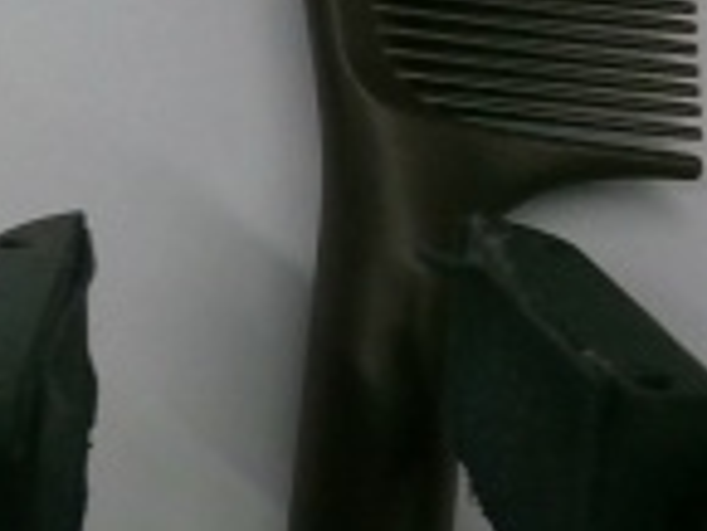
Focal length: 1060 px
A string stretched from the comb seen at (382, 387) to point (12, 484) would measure 4.5 centimetres.
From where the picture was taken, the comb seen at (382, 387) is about 10.5 centimetres away.
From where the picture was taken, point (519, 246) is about 9.6 centimetres away.
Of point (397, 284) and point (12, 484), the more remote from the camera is point (397, 284).
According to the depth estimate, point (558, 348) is 7.9 centimetres from the camera.
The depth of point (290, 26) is 13.6 centimetres.
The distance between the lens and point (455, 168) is 11.6 centimetres.
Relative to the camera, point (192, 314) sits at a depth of 13.3 centimetres.
